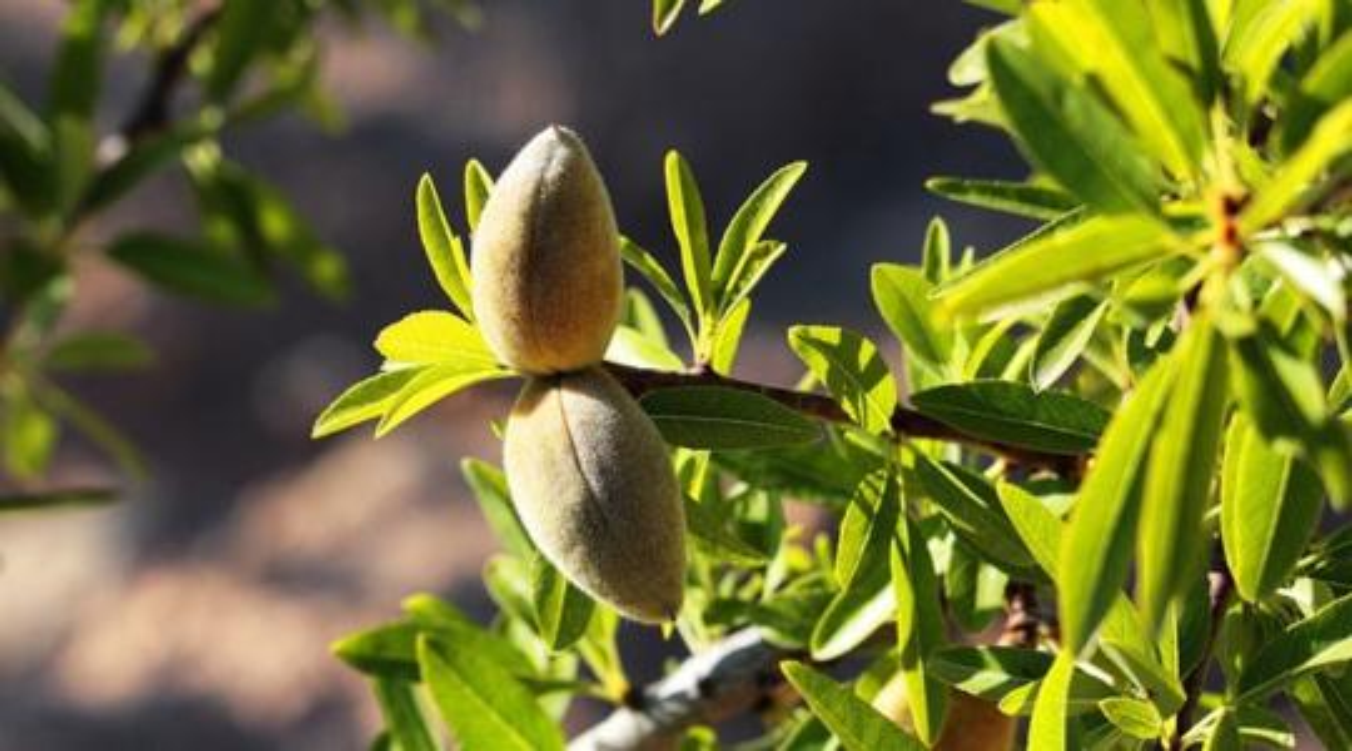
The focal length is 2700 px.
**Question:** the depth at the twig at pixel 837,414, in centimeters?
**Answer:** Roughly 44.9 cm from the viewpoint.

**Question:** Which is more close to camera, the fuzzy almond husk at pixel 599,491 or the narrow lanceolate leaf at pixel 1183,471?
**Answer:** Looks like the narrow lanceolate leaf.

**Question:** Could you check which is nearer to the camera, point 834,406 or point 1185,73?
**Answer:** Point 1185,73, it seems.

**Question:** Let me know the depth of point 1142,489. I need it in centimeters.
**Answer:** Estimated at 35.2 cm.

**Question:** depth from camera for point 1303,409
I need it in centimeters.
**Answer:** It's roughly 35.1 cm from the lens.

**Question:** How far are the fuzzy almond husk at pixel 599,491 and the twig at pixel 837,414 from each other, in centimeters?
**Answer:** I'd say 5.9 cm.

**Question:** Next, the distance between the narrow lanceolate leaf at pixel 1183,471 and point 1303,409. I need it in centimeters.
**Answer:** Approximately 2.0 cm.

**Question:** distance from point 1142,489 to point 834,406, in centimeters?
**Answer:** Close to 10.4 cm.

